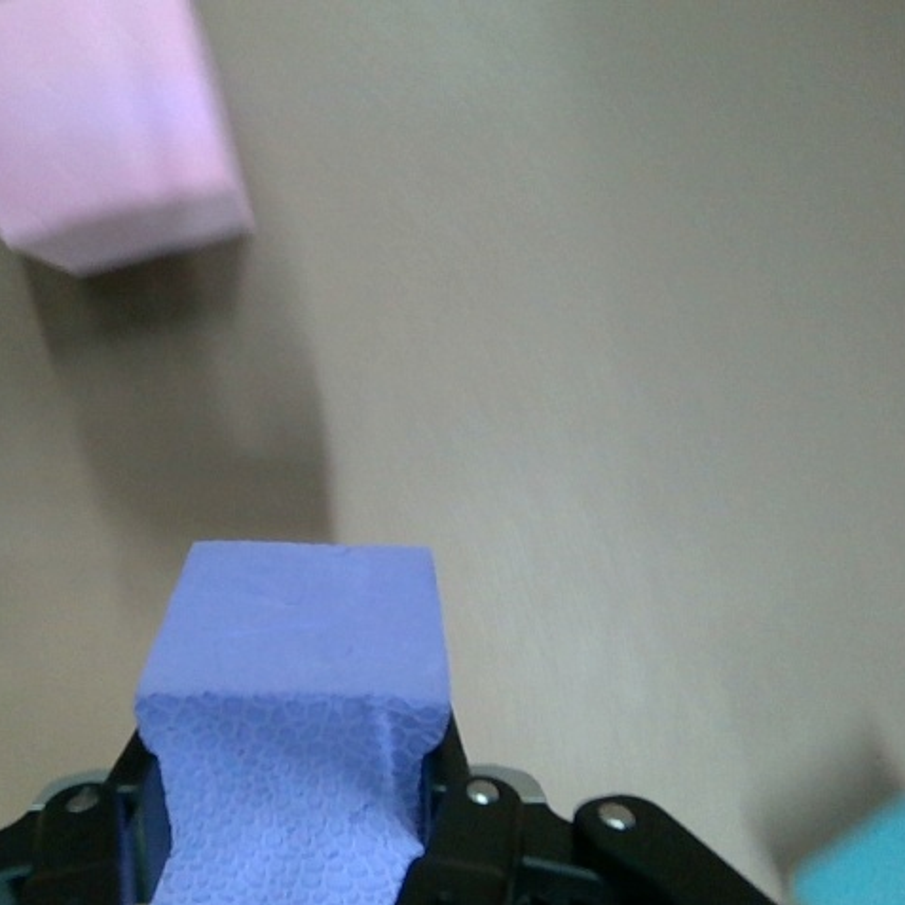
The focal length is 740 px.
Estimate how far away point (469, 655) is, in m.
0.27
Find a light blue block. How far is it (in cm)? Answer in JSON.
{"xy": [890, 864], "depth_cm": 25.4}
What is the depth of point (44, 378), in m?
0.25
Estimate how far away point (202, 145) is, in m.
0.18
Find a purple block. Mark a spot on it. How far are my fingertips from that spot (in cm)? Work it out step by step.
Where the fingertips would meet: at (301, 725), depth ≈ 16.4 cm
Purple block: at (293, 706), depth ≈ 12.6 cm
Ahead = object depth - fingertip depth = 12.6 - 16.4 = -3.8 cm
Right of the fingertips ≈ 0.1 cm
Down from the fingertips ≈ -1.7 cm
Total distance = sqrt(ahead^2 + right^2 + down^2) = sqrt((-3.8)^2 + 0.1^2 + (-1.7)^2) = 4.2 cm
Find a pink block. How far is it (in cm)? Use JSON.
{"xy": [99, 141], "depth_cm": 18.3}
